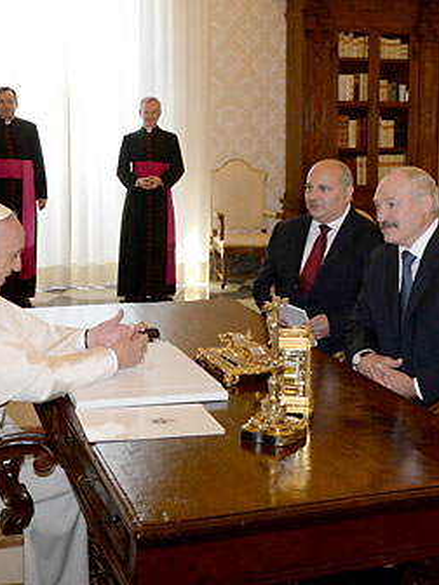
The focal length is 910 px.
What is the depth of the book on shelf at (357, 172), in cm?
969.5
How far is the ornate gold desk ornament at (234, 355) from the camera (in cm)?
282.8
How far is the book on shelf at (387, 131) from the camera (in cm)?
980.5
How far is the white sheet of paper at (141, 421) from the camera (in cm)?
223.6
